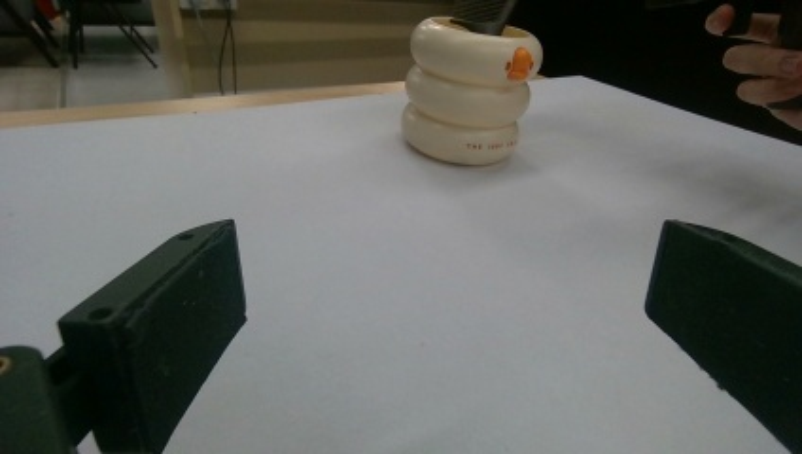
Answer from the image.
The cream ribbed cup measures 94 mm across.
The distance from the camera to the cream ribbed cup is 299 mm.
